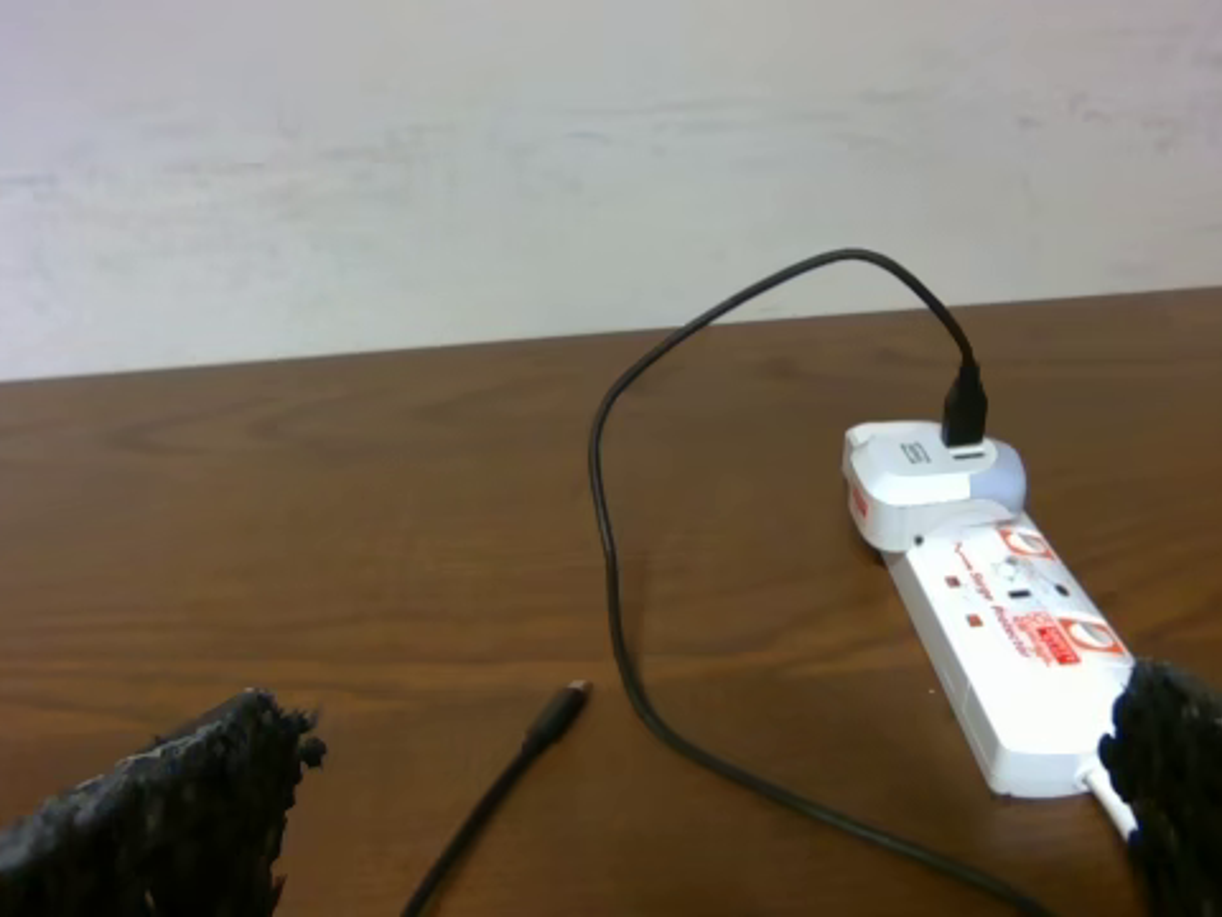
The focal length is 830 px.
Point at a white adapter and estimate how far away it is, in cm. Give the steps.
Position in the image: (1027, 650)
Edges: (908, 423), (1093, 786)
Apparent size = √((1093 − 908)² + (786 − 423)²) = 407 px
Actual size ≈ 15.7 cm
Distance = focal length × actual size ÷ apparent size = 830 × 15.7 ÷ 407 = 32.0 cm
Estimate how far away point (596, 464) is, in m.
0.45
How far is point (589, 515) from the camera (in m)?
0.42
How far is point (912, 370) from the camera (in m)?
0.54
